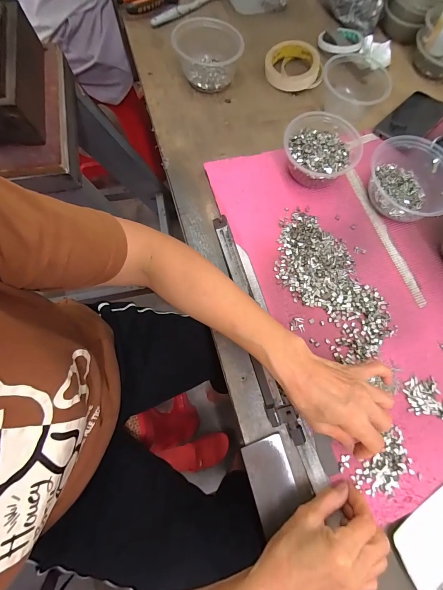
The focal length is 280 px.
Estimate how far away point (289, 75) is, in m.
0.518
